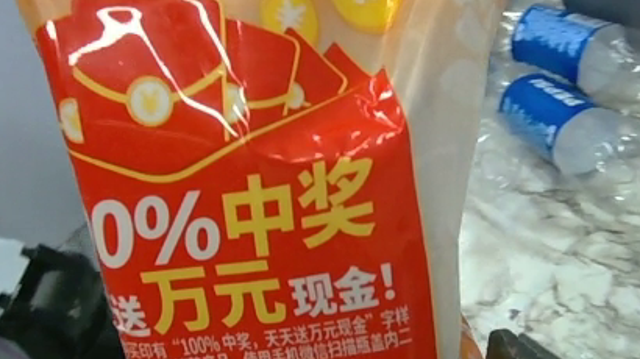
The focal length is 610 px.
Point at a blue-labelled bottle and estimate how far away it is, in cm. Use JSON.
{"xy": [584, 138], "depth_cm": 43.3}
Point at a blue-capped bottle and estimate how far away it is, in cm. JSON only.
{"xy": [628, 71], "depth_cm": 47.6}
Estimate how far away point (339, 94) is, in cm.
7.4
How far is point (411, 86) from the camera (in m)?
0.076
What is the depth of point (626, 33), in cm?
47.6
